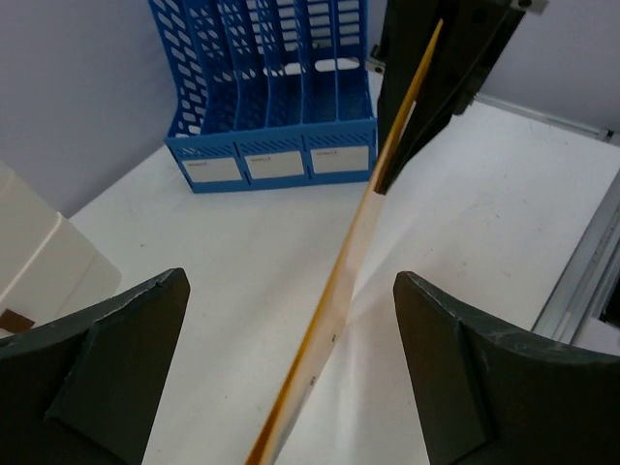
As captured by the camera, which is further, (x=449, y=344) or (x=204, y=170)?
(x=204, y=170)

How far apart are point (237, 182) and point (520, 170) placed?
45.9 centimetres

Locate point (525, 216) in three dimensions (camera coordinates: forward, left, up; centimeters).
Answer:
(55.2, -32.6, 2.9)

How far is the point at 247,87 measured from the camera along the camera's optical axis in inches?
25.88

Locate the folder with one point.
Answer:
(339, 291)

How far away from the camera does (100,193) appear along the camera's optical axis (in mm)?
721

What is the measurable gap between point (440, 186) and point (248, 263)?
326 mm

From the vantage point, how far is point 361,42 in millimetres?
671

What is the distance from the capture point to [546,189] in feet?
1.88

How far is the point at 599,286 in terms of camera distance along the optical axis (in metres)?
0.48

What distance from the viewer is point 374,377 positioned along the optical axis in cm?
45.7

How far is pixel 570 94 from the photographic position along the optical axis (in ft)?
2.17

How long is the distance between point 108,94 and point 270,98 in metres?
0.29

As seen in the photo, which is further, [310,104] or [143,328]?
[310,104]

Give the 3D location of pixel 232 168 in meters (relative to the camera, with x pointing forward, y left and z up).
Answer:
(0.613, 0.112, 0.110)

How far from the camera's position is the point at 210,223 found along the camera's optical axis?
0.63m

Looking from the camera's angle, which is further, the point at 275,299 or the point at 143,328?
the point at 275,299

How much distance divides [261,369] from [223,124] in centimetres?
40.0
